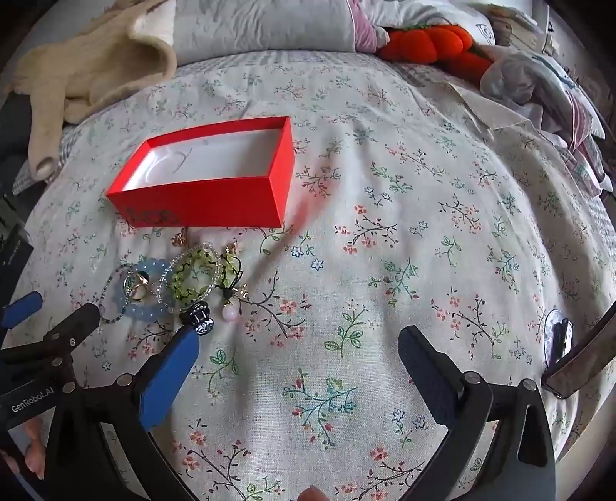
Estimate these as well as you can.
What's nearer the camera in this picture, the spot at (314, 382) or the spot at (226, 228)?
the spot at (314, 382)

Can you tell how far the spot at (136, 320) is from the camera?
165 mm

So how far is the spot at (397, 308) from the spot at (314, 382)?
80 mm

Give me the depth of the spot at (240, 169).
190 mm

